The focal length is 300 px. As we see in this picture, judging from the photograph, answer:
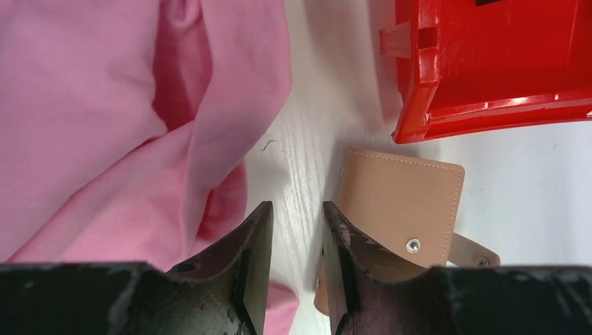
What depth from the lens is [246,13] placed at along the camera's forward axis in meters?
0.116

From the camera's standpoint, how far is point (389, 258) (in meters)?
0.079

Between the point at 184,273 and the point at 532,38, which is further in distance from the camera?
the point at 532,38

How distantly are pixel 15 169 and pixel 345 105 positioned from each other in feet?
0.501

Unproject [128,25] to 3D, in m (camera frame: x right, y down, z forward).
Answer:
(-0.060, -0.050, 0.105)

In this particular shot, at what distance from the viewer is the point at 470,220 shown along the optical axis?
0.744 feet

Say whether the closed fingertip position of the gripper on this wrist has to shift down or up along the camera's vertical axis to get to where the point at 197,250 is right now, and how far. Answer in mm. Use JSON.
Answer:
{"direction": "down", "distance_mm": 20}

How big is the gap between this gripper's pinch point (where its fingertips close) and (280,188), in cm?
3.5

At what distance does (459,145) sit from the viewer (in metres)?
0.212

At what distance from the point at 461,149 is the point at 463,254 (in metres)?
0.073

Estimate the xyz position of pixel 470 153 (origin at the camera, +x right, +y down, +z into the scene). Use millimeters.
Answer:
(122, -11, 216)

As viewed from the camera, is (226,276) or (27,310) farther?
(226,276)

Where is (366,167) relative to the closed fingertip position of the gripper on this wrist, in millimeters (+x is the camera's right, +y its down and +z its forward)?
(39, -19, 22)

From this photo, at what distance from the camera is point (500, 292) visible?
1.22 inches

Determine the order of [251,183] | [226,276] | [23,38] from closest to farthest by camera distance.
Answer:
[226,276] < [23,38] < [251,183]

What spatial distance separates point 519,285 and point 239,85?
0.363ft

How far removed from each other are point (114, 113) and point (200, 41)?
0.144 feet

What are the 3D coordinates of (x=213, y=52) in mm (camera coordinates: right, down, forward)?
(-35, -46, 120)

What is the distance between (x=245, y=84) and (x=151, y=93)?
0.036 metres

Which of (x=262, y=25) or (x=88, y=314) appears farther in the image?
(x=262, y=25)

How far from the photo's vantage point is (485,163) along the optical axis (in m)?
0.222

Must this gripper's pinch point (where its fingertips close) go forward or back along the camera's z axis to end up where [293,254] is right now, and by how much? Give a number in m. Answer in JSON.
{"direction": "forward", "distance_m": 0.043}

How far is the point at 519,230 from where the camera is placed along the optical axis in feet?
0.798

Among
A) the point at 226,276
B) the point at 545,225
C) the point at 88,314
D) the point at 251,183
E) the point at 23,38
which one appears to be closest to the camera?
the point at 88,314

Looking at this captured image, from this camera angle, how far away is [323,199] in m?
0.191

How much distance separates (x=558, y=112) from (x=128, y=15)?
0.207m

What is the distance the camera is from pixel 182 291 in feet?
0.138
